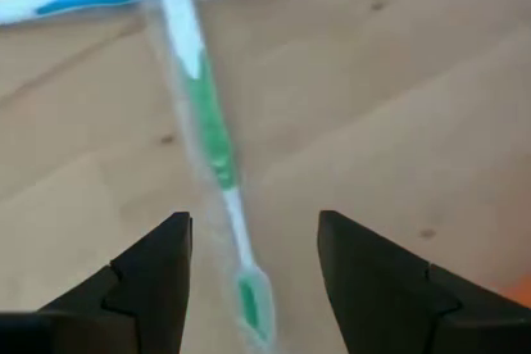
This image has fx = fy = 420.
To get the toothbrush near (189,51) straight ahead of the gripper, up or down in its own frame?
It's up.

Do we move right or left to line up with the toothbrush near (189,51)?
The toothbrush near (189,51)? left.

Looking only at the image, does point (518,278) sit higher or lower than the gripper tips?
Point (518,278) is lower in the image.

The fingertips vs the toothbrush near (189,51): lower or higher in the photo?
In the photo, the fingertips appear lower than the toothbrush near (189,51).

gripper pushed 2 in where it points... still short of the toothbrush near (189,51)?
Yes

